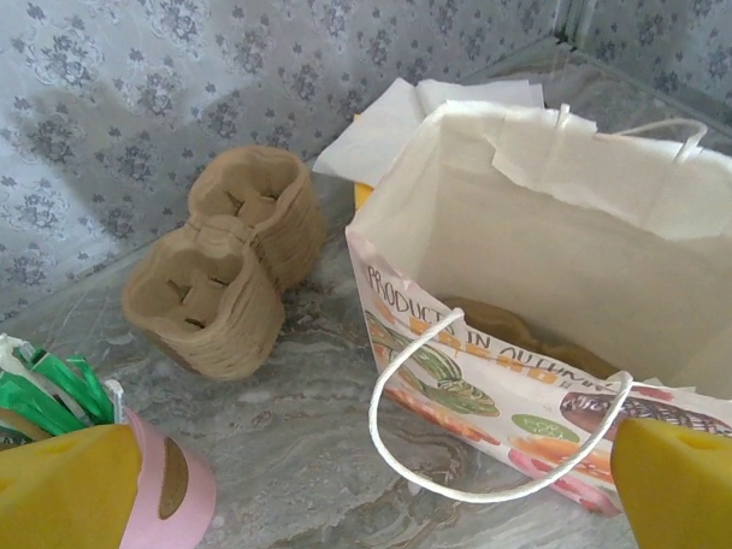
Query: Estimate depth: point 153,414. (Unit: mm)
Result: 477 millimeters.
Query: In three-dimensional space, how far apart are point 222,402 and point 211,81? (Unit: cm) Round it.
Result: 36 centimeters.
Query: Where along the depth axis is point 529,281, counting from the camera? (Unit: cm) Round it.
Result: 39 centimeters.
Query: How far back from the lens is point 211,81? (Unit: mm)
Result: 536 millimeters.
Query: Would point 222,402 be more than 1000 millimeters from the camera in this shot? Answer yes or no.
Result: No.
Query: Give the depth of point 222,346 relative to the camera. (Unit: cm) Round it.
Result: 39 centimeters.
